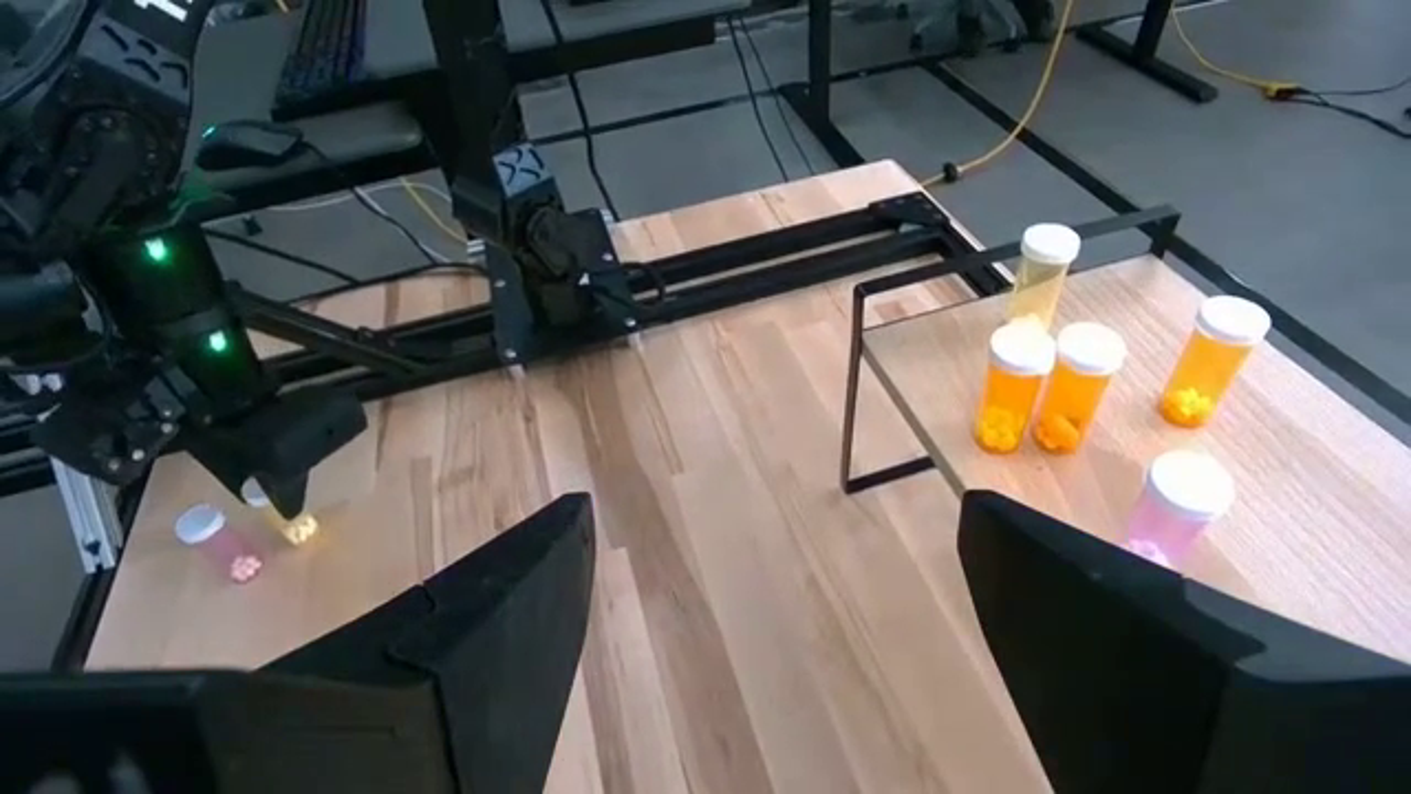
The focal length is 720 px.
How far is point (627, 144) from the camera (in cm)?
271.7
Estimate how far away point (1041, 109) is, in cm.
267.9
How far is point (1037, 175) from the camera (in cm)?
236.5
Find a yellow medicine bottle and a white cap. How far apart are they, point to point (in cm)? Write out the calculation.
Yellow medicine bottle: at (1021, 342), depth ≈ 30.5 cm
White cap: at (1231, 318), depth ≈ 30.7 cm
Gap across the image ≈ 9.3 cm
Depth gap = 30.7 - 30.5 = 0.2 cm
Distance = √(gap across the image² + depth gap²) = √(9.3² + 0.2²) = 9.3 cm
